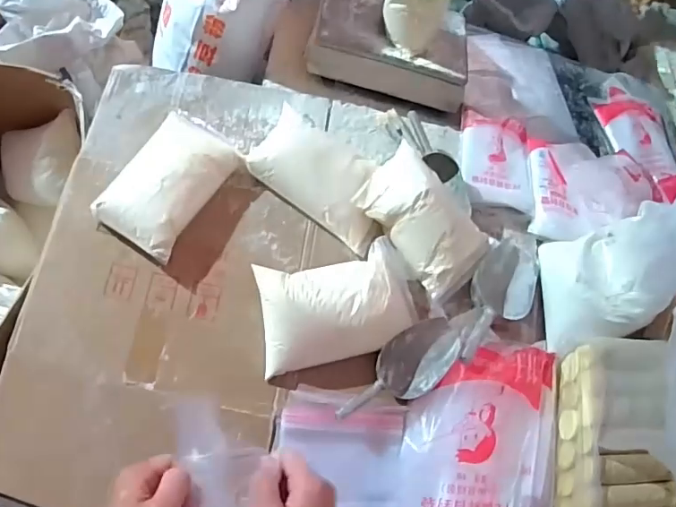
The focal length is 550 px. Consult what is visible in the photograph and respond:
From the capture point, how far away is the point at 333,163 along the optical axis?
3.268 feet

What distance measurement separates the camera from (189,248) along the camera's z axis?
93.1 centimetres

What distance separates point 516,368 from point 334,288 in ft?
1.166

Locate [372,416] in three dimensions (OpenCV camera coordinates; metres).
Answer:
(0.062, 0.259, 0.863)

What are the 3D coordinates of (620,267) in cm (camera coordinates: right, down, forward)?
(53.3, 2.7, 93.2)

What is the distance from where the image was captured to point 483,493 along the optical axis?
0.856 metres

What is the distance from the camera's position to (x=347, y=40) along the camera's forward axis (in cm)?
111.1

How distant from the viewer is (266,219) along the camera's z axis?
3.270 feet

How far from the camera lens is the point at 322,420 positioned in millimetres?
841

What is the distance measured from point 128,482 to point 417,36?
1.016m

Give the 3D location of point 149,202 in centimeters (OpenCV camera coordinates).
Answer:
(-31.6, -8.6, 89.0)

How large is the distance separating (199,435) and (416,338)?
58.2 centimetres

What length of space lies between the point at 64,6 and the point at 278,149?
0.734 m

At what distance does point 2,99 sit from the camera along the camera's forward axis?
138.9 centimetres

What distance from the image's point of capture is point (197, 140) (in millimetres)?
972

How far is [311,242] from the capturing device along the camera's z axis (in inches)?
38.92

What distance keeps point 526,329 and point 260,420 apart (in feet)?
1.797
